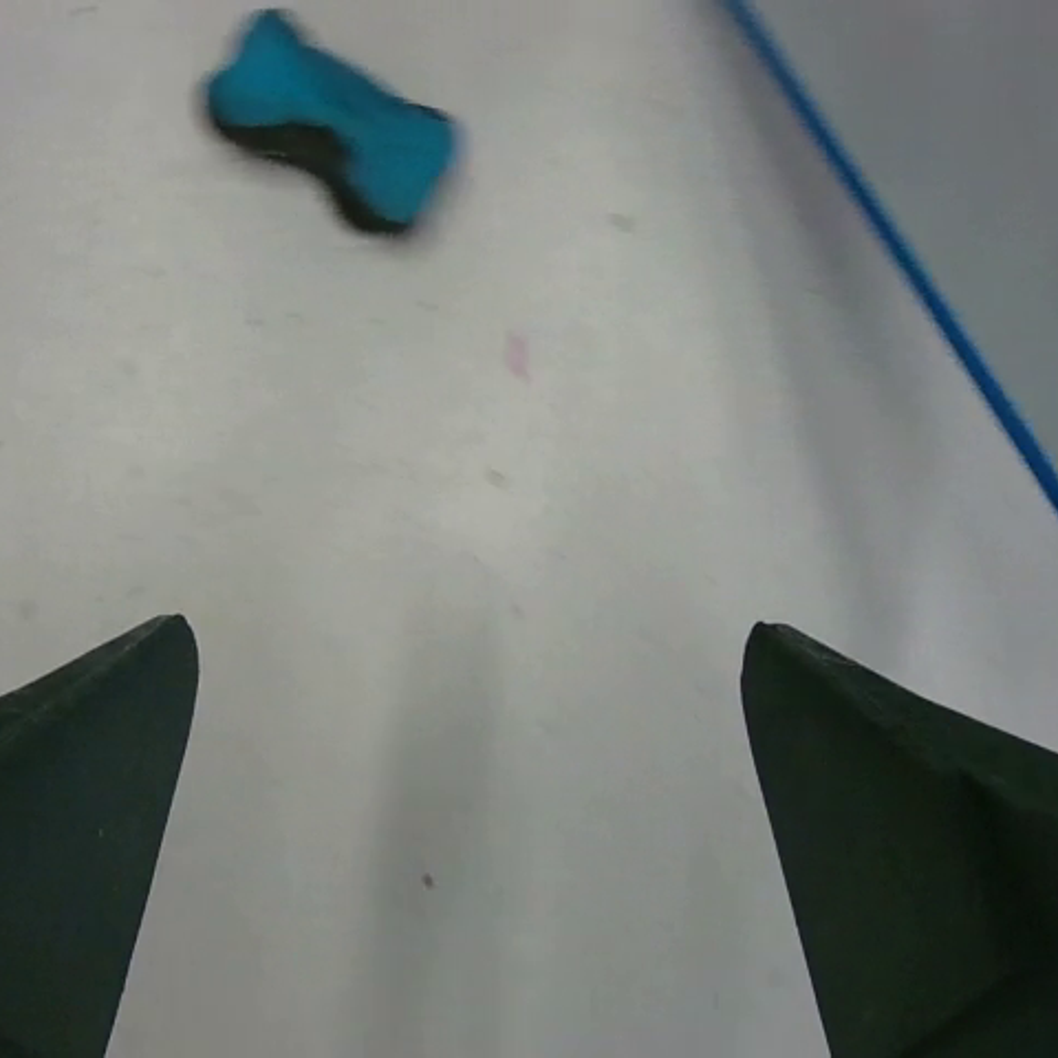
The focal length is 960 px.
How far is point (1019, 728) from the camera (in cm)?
33.4
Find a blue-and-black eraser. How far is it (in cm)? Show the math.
Pixel: (300, 109)
Endpoints: (232, 59), (432, 192)
Apparent span = √((432 - 232)² + (192 - 59)²) = 240 px
Actual span ≈ 6.8 cm
Depth = focal length · actual span / apparent span = 960 · 6.8 / 240 = 27.2 cm
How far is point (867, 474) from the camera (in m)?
0.327
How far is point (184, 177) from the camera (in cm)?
29.7
